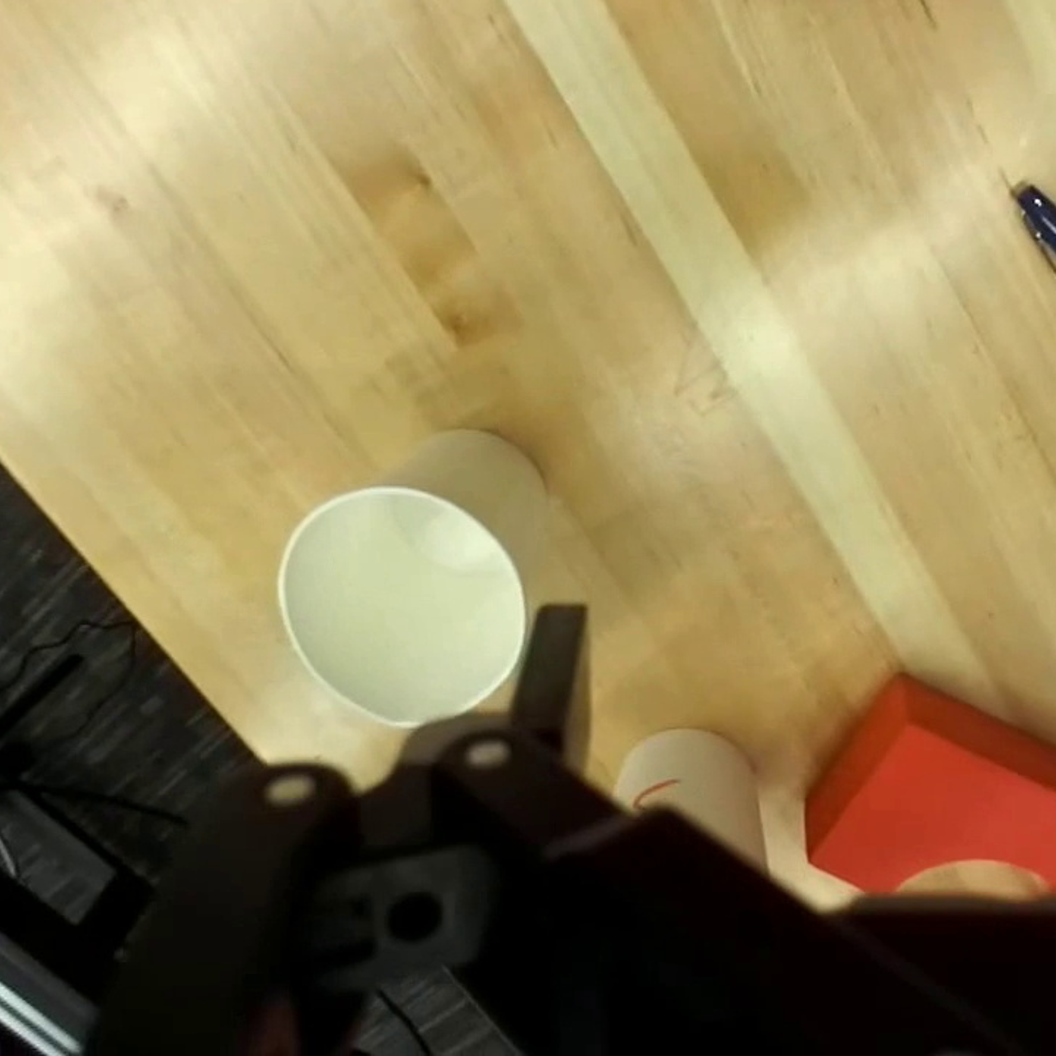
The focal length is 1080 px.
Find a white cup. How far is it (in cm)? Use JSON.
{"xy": [405, 562], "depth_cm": 32.5}
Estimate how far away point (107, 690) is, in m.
1.788
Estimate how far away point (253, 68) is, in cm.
35.4
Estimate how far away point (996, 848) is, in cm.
40.8
